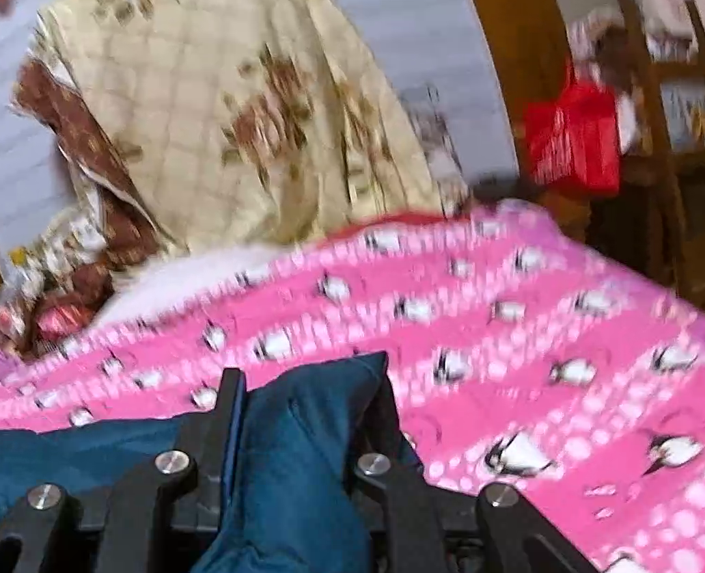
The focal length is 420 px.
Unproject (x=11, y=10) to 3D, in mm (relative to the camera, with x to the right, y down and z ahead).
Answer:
(-1066, -933, 800)

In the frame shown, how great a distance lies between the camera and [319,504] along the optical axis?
0.075m

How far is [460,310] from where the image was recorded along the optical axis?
1.647 feet

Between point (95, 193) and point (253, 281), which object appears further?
point (95, 193)

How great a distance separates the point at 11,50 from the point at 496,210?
1.499 m

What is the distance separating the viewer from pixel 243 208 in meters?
1.026

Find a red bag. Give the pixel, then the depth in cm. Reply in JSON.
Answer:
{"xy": [575, 142], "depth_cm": 91.1}

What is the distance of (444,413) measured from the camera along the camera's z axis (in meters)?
0.350

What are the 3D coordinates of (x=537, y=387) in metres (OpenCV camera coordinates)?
(0.168, 0.088, 0.341)

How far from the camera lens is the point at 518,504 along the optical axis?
70 millimetres

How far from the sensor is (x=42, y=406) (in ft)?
1.618

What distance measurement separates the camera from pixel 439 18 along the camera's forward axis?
1.039 meters

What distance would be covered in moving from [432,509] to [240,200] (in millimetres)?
1031

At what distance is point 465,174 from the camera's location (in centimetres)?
120.8

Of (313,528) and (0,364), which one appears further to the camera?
(0,364)

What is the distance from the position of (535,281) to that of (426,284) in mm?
150

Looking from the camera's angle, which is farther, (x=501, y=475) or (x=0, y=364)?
(x=0, y=364)

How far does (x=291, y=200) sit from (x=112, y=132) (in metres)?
0.496

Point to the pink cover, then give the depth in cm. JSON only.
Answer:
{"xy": [596, 388], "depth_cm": 30.9}
